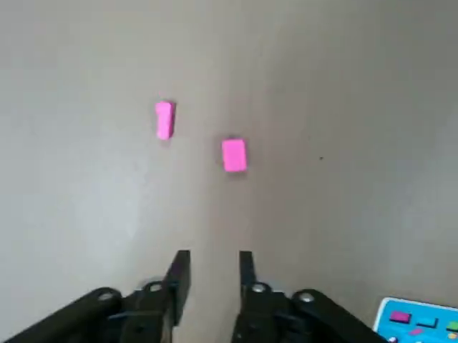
Q1. Determine if the end effector, advanced 30 centimetres along its pointing direction, would still be short of the tiny pink plastic block at (234, 151). Reply YES or NO.
A1. NO

Q2. How do I reposition the tool tip sideways and up or down so it's aimed at the tiny pink plastic block at (234, 151)?
A2. 1.0 centimetres right; 5.8 centimetres up

